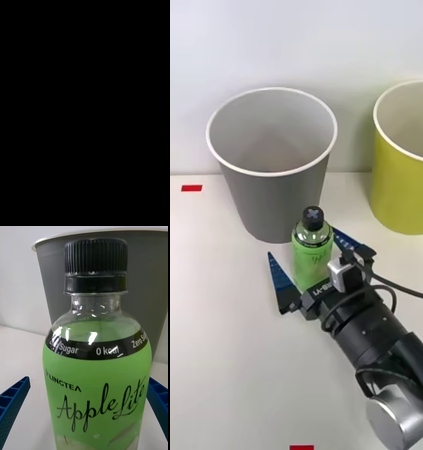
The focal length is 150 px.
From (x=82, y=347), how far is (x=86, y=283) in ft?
0.09

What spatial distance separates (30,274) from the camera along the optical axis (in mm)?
430

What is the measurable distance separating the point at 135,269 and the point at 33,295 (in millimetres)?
389

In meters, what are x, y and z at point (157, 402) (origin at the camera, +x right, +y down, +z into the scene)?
(0.055, 0.048, 0.111)

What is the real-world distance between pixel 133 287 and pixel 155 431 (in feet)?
0.61

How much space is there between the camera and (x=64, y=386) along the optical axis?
68 mm

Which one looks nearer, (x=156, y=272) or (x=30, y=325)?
(x=156, y=272)

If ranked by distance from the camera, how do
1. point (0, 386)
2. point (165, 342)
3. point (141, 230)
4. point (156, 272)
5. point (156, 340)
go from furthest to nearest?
point (165, 342)
point (0, 386)
point (156, 340)
point (156, 272)
point (141, 230)

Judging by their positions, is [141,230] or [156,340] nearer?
[141,230]

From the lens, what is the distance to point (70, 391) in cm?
6.8

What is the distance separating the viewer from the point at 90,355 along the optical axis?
2.44 inches

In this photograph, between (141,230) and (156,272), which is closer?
(141,230)

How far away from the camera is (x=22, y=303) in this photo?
0.50 m

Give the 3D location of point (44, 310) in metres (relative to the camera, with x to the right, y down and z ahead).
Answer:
(-0.123, -0.088, 0.466)

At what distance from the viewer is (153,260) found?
13.8 centimetres

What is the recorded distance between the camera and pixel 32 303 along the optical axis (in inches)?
18.87

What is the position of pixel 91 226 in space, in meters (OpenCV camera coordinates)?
(0.015, -0.225, 0.296)

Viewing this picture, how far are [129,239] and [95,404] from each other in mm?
131

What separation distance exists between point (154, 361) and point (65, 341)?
341mm

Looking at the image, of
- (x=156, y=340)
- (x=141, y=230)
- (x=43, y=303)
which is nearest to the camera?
(x=141, y=230)

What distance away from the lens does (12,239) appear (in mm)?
405

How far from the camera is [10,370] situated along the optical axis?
337mm

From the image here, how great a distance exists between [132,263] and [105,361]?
0.11 meters
